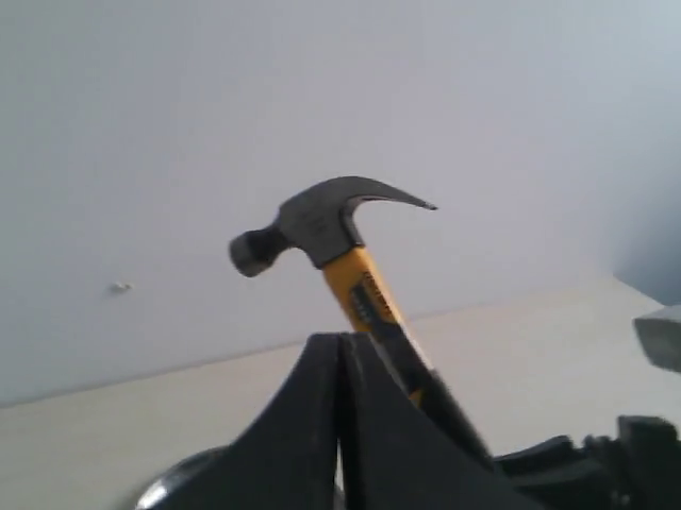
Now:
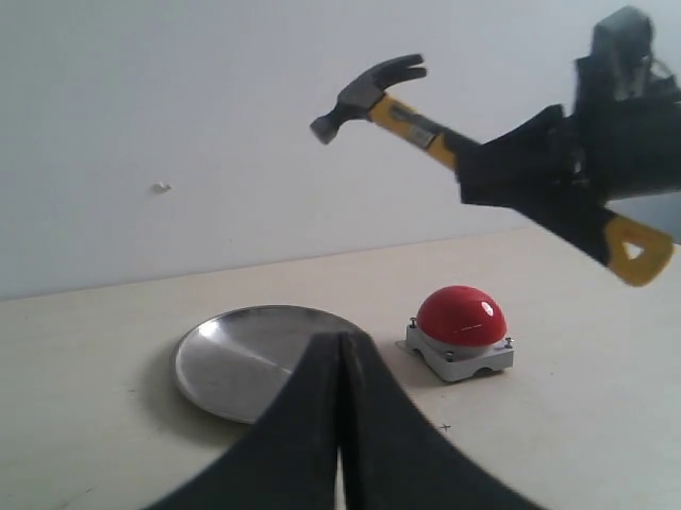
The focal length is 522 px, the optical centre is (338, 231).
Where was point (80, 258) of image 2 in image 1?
[21, 367]
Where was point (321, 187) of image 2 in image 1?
[304, 271]
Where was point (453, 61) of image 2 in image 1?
[461, 133]
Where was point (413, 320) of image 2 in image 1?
hidden
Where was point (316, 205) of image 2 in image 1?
[297, 290]
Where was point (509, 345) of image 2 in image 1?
out of view
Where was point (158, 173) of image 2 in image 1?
[111, 272]
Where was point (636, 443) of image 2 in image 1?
out of view
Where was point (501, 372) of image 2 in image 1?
out of view
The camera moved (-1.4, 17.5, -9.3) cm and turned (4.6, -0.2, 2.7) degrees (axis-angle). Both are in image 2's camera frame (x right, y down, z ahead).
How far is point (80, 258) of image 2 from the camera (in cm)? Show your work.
Same point in image 1: (21, 367)
Lens distortion: small
Corrected for the turn = (21, 367) rotated by (-4.6, 0.2, -2.7) degrees = (23, 428)
Shift in y = 428 − 258 = 170 px
Pixels from centre = 428 − 231 = 197 px
Depth = (focal length × move down − pixels from centre × move ahead) ÷ shift = (522 × 17.5 − 197 × (-9.3)) ÷ 170 = (9135 − (-1832.1)) ÷ 170 = 10967.1 ÷ 170 = 64.5 cm
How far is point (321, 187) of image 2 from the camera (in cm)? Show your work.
Same point in image 1: (304, 271)
Lens distortion: small
Corrected for the turn = (304, 271) rotated by (-4.6, 0.2, -2.7) degrees = (308, 315)
Shift in y = 315 − 187 = 128 px
Pixels from centre = 315 − 231 = 84 px
Depth = (focal length × move down − pixels from centre × move ahead) ÷ shift = (522 × 17.5 − 84 × (-9.3)) ÷ 128 = (9135 − (-781.2)) ÷ 128 = 9916.2 ÷ 128 = 77.5 cm
